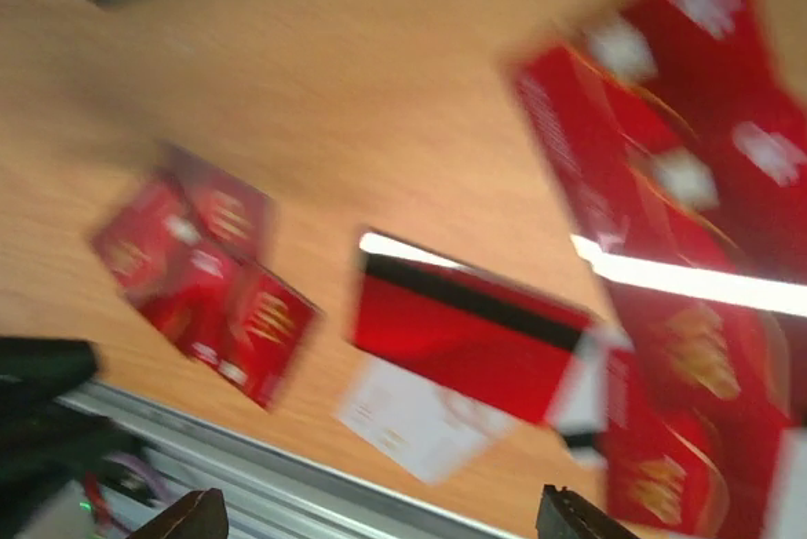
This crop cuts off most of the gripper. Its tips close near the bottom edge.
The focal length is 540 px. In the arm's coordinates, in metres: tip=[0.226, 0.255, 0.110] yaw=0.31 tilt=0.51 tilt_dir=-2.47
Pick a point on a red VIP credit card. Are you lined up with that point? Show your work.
Red VIP credit card: pixel (473, 331)
Where the gripper would land: (536, 263)
Error right in the picture ≈ -0.017 m
Error up in the picture ≈ -0.031 m
Picture right, in the arm's axes = (cos(yaw), sin(yaw)) = (cos(0.31), sin(0.31)) = (0.952, 0.305)
Picture up, in the arm's axes = (-sin(yaw), cos(yaw)) = (-0.305, 0.952)
Move = error right × picture right + error up × picture up = -0.017 × (0.952, 0.305) + (-0.031) × (-0.305, 0.952) = (-0.007, -0.035) m
Target = tip + move = (0.226, 0.255) + (-0.007, -0.035) = (0.219, 0.220) m
Distance to move = √((-0.007)² + (-0.035)²) = 0.036 m
Lined up (within 0.02 m)? 0.036 ≥ 0.02, so no
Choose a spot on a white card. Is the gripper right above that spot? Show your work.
White card: pixel (417, 421)
Where the gripper would land: (536, 263)
Error right in the picture ≈ -0.037 m
Error up in the picture ≈ -0.087 m
Picture right, in the arm's axes = (cos(yaw), sin(yaw)) = (cos(0.31), sin(0.31)) = (0.952, 0.305)
Picture up, in the arm's axes = (-sin(yaw), cos(yaw)) = (-0.305, 0.952)
Move = error right × picture right + error up × picture up = -0.037 × (0.952, 0.305) + (-0.087) × (-0.305, 0.952) = (-0.009, -0.094) m
Target = tip + move = (0.226, 0.255) + (-0.009, -0.094) = (0.217, 0.161) m
Distance to move = √((-0.009)² + (-0.094)²) = 0.094 m
Lined up (within 0.02 m)? 0.094 ≥ 0.02, so no
